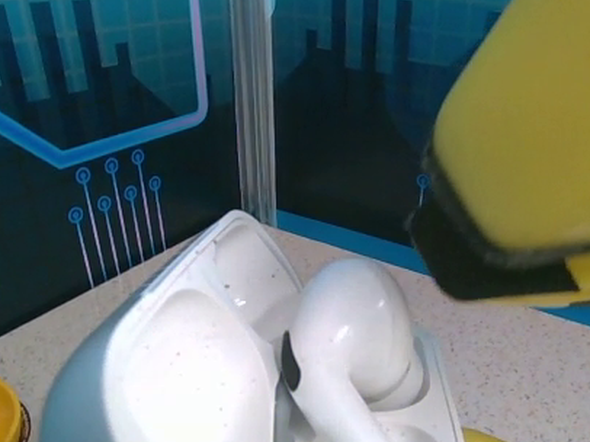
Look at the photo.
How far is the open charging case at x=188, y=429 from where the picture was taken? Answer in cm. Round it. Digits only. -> 5
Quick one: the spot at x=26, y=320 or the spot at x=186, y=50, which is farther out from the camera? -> spot at x=186, y=50
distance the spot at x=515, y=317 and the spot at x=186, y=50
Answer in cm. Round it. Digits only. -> 49
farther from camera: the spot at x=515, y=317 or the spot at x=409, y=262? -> spot at x=409, y=262
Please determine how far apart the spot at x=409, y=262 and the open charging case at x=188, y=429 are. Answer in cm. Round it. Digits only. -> 69
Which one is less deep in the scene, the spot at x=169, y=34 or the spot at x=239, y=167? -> spot at x=169, y=34
